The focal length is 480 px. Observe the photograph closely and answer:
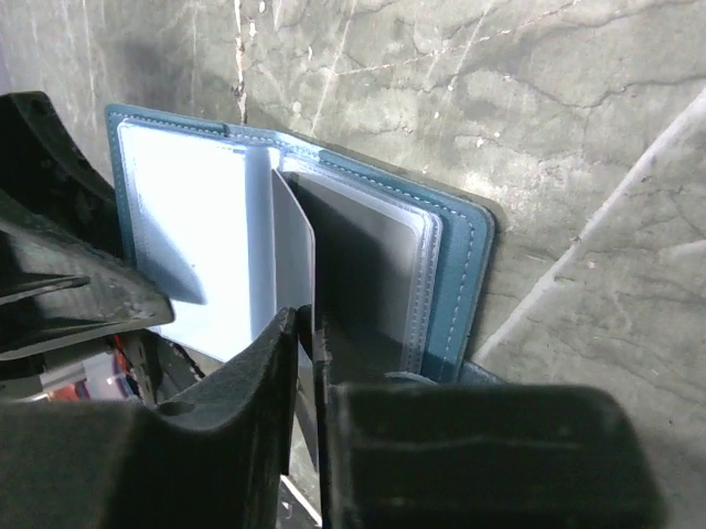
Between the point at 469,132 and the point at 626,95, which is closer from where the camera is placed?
the point at 626,95

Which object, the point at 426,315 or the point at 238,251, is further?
the point at 238,251

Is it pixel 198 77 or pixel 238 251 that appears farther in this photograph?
pixel 198 77

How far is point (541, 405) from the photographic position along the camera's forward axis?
35 mm

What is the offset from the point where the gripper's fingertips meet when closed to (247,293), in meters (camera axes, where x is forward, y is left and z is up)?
(0.024, 0.025, 0.007)

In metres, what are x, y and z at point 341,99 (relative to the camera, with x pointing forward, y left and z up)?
(0.131, 0.003, 0.045)

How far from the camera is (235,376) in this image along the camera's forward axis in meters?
0.095

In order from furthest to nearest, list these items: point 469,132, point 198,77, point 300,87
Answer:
point 198,77 > point 300,87 > point 469,132

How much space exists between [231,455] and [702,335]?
79mm

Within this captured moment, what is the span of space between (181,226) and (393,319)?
9.2 centimetres

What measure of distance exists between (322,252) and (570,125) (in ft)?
0.260

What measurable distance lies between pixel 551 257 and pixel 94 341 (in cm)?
38.8

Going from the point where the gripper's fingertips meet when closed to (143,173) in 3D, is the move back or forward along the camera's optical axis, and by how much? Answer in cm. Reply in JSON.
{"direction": "forward", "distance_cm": 2.4}

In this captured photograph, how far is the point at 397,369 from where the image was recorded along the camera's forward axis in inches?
5.40

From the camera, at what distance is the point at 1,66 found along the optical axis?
0.510m

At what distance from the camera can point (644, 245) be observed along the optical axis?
0.086m

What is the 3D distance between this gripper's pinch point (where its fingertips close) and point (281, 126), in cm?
6.4

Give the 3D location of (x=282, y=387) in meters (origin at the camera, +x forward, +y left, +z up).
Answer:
(0.125, 0.019, -0.032)

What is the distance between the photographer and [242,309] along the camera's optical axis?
17.7 centimetres

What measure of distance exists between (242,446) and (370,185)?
7.7 cm

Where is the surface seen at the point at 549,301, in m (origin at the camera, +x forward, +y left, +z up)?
(0.103, -0.041, -0.008)

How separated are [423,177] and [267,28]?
74 millimetres

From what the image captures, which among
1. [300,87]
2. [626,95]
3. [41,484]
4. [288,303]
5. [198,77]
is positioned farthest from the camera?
[198,77]

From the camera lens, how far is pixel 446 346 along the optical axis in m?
0.122

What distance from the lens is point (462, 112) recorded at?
0.105 meters

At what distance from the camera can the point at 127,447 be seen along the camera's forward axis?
0.126ft

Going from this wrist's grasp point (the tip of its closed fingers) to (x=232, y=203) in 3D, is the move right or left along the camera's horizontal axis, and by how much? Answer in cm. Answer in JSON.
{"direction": "left", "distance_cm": 2.7}
